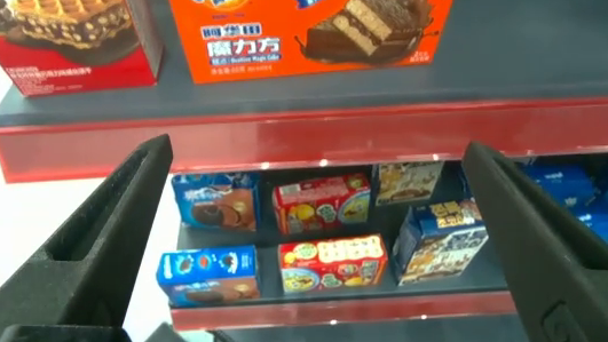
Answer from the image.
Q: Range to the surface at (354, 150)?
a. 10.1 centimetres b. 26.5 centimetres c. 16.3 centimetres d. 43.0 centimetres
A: b
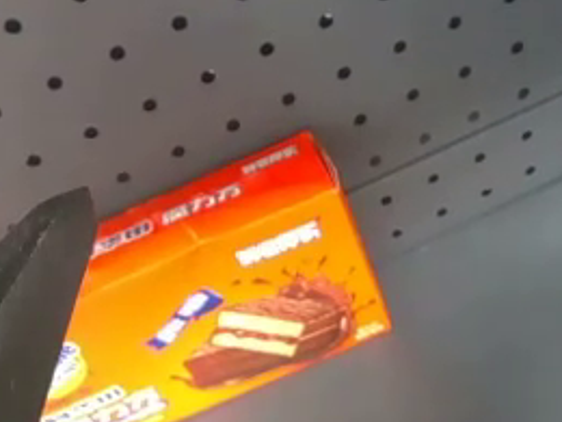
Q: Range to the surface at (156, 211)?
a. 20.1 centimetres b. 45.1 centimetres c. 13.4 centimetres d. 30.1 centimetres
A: d
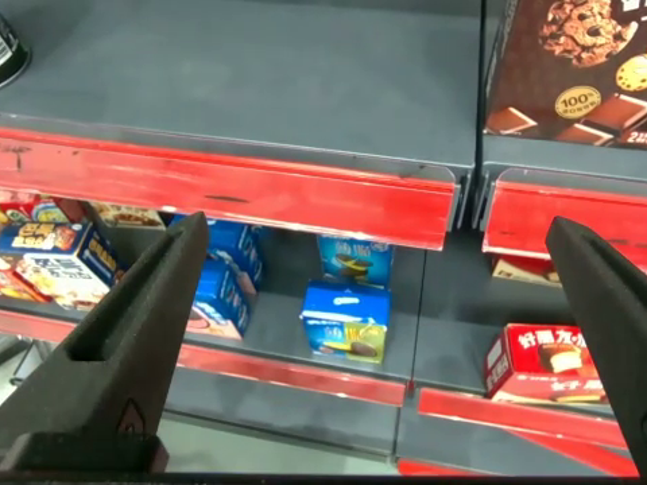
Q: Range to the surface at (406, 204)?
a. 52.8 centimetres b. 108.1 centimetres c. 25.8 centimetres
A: c
